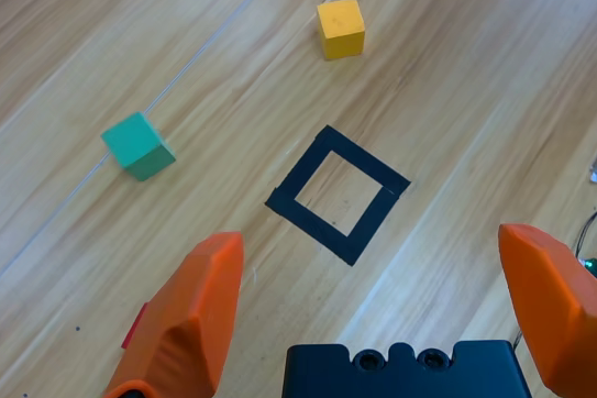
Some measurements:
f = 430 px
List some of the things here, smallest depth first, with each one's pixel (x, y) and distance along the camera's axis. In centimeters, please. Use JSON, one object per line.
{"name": "green cube", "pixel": [137, 147], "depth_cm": 38.0}
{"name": "black square tape outline", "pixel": [282, 201], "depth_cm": 41.6}

